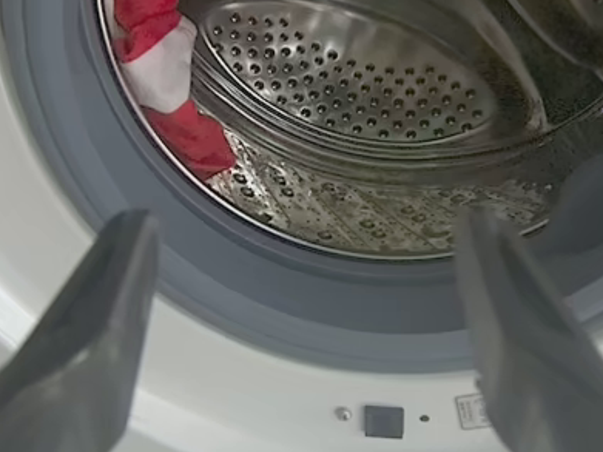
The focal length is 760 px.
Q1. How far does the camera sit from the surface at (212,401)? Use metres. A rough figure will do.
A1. 0.44

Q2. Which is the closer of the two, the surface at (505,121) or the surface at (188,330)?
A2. surface at (188,330)

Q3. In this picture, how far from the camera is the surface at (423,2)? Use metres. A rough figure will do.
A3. 0.68

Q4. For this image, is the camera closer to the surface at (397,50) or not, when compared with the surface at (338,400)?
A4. No.

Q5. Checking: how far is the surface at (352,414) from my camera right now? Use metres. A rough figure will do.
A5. 0.43

